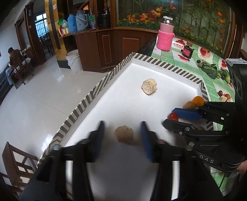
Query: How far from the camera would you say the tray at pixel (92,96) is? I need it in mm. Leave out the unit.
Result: 151
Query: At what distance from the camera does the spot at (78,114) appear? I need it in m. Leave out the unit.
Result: 0.132
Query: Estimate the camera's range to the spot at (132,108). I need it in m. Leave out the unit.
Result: 0.172
